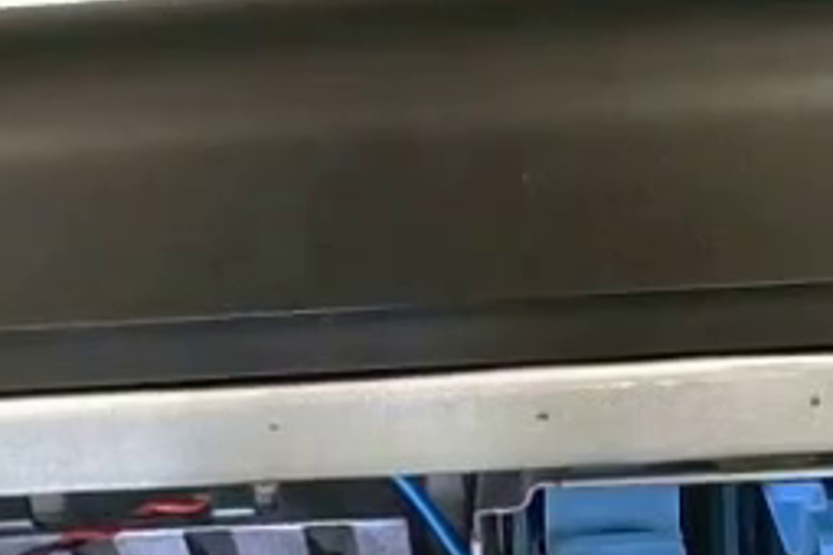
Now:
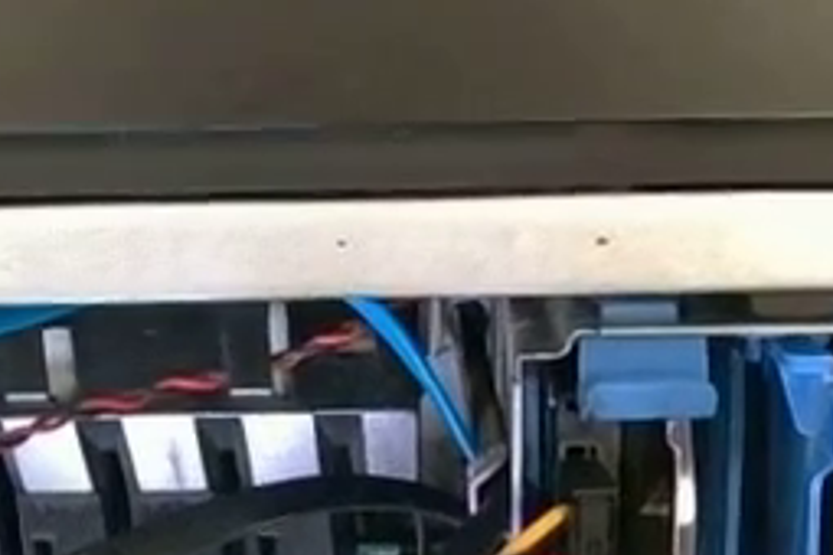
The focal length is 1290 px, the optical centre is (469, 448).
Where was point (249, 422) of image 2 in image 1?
[239, 534]
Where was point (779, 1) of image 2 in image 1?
[716, 166]
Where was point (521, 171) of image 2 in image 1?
[454, 349]
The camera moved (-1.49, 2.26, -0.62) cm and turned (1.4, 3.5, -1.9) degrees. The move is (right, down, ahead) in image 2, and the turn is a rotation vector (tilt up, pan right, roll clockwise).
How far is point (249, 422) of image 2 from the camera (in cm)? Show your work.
Same point in image 1: (239, 534)
Lens distortion: small
With the camera's turn undone = (239, 534) rotated by (-1.4, -3.5, 1.9) degrees = (153, 558)
Shift in y = 558 - 422 = 136 px
Pixels from centre = 558 - 448 = 110 px
Depth = (focal length · move down - pixels from centre · move ahead) / shift = (1290 · 2.26 - 110 · (-0.62)) / 136 = (2915.4 - (-68.2)) / 136 = 2983.6 / 136 = 21.9 cm
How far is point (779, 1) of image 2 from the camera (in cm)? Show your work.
Same point in image 1: (716, 166)
Lens distortion: small
With the camera's turn undone = (716, 166) rotated by (-1.4, -3.5, 1.9) degrees = (643, 208)
Shift in y = 208 - 1 = 207 px
Pixels from centre = 208 - 448 = -240 px
Depth = (focal length · move down - pixels from centre · move ahead) / shift = (1290 · 2.26 - (-240) · (-0.62)) / 207 = (2915.4 - 148.8) / 207 = 2766.6 / 207 = 13.4 cm
